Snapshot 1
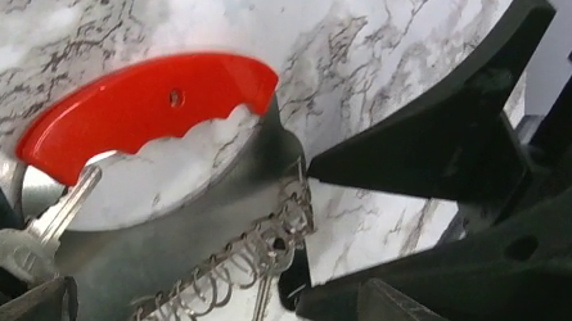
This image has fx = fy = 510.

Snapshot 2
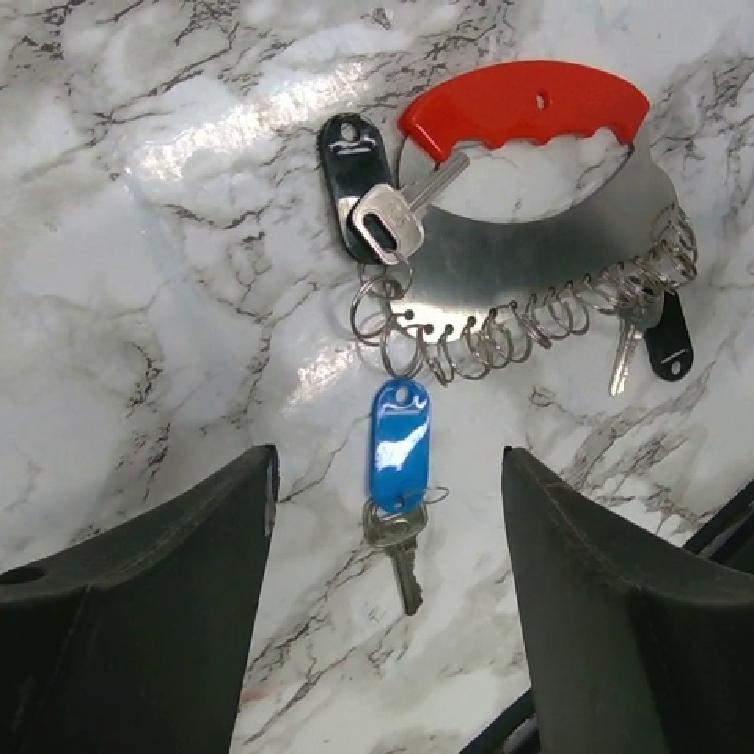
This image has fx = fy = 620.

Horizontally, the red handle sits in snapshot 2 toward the right.
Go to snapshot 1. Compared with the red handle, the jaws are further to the right in the image.
